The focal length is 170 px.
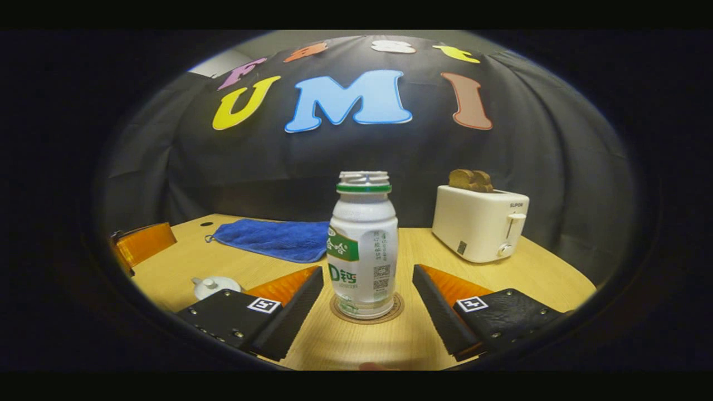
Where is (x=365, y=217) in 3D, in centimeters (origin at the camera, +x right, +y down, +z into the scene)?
(0.6, 0.3, 11.8)

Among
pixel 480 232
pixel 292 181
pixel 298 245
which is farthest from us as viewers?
pixel 292 181

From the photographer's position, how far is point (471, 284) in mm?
85

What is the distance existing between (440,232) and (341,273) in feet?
1.034

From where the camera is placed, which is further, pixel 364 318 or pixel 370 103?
pixel 370 103

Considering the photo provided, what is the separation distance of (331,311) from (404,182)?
38.5 centimetres

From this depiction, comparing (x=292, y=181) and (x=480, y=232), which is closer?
(x=480, y=232)

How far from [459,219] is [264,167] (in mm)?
579

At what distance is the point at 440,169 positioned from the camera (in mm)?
405

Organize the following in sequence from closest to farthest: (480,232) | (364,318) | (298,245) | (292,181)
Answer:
(364,318), (480,232), (298,245), (292,181)

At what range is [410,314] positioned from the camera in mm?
164

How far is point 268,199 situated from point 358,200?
50.0 cm

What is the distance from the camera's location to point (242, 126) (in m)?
0.437

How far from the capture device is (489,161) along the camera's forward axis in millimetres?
362

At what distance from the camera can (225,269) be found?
8.96 inches

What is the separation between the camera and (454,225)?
30.4 cm

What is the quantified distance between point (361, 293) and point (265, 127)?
0.601 m

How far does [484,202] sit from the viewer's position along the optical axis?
0.710 ft

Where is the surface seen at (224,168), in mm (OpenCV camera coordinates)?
(-560, -218, 502)

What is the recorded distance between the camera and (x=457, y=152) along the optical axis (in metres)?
0.380

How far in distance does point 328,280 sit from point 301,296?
162mm

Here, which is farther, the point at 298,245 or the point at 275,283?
the point at 298,245

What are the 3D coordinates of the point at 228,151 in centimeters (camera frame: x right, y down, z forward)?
(-53.3, -29.6, 48.0)
